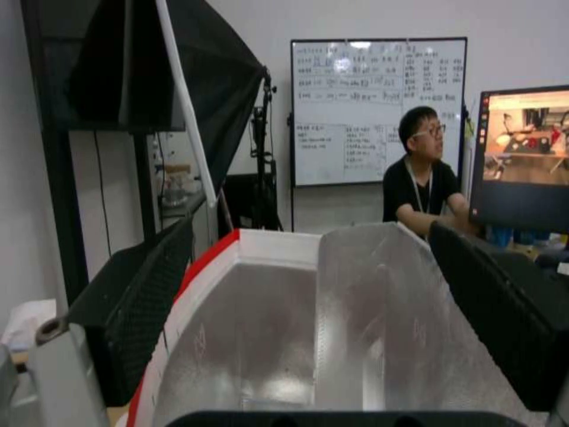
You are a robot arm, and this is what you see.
the spot at column 185, row 80 rearward offset from the foil-lined bag @ column 266, row 308 ... 0.73m.
distance from camera to the spot at column 300, row 24 ... 2.43m.
the spot at column 395, row 73 vs the spot at column 548, row 219 depth delta ... 1.43m.
range to the spot at column 306, row 134 ... 2.40m.
the spot at column 364, row 300 vs the spot at column 350, row 111 nearer camera ... The spot at column 364, row 300.
